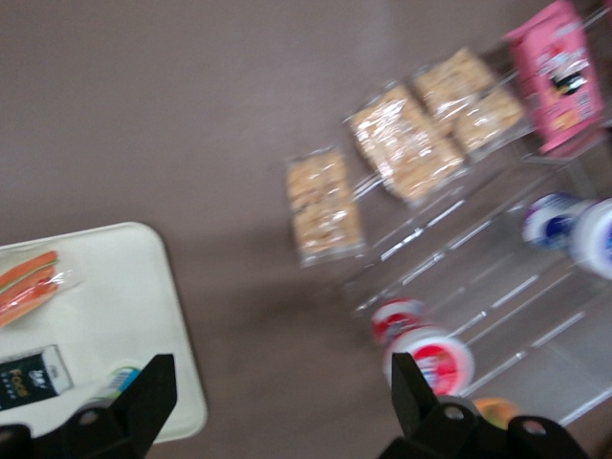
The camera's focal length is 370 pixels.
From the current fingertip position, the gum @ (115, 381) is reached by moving 21.0 cm to the left, 14.7 cm down and 23.6 cm forward.
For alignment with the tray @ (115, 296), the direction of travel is left.
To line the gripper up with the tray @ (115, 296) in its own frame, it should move 21.4 cm to the left and 5.6 cm down.
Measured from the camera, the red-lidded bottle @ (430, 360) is 25.9 cm away.
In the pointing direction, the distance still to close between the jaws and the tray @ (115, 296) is 25.6 cm.
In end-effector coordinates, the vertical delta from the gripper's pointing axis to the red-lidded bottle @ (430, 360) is 5.1 cm down.
